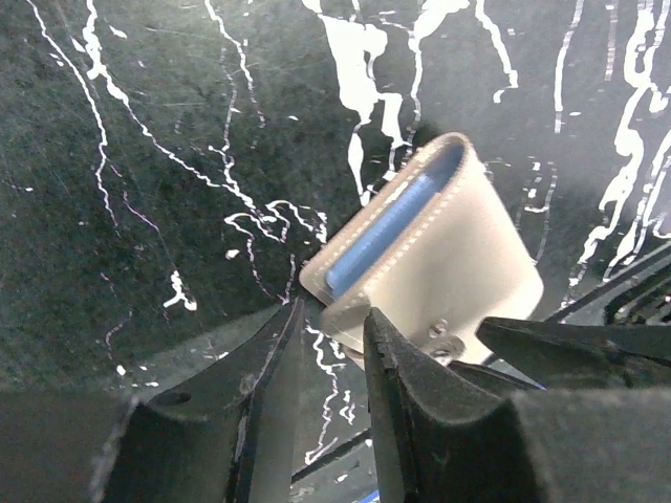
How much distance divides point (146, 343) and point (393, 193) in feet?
0.306

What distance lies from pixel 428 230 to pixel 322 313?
0.149ft

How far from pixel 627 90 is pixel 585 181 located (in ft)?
0.142

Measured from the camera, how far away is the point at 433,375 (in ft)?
0.279

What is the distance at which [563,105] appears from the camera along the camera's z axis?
0.594 ft

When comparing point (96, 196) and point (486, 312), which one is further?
point (486, 312)

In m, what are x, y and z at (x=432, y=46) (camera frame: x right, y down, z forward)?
(0.029, -0.062, 0.137)

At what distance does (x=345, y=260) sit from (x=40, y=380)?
98 mm

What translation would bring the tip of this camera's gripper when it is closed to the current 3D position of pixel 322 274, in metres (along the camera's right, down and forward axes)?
(-0.003, -0.011, 0.007)

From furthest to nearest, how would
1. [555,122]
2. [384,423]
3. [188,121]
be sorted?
[555,122] > [188,121] > [384,423]

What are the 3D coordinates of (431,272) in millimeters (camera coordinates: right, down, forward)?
(34, 8, 159)

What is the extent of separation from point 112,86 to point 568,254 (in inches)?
9.18

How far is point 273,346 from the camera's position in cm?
10.2

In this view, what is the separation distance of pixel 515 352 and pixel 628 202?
0.143 m

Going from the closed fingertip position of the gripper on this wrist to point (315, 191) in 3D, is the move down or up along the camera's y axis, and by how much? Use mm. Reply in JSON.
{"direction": "up", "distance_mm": 38}

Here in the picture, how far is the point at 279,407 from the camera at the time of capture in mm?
100

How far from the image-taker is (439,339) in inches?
7.04

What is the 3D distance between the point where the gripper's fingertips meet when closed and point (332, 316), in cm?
0.4

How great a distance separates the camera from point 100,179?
4.31 inches

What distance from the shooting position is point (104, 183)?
4.35 inches

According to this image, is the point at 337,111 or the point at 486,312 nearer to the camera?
the point at 337,111

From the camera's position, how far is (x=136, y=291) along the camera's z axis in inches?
5.10

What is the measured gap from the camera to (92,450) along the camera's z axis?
32 mm

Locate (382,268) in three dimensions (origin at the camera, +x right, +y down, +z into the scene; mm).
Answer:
(15, 6, 145)

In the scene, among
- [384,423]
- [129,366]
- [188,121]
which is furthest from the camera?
[129,366]

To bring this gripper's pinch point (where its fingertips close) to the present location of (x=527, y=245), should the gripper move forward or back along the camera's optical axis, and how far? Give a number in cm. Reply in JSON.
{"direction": "forward", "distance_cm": 7.3}

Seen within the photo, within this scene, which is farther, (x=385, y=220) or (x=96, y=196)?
(x=385, y=220)
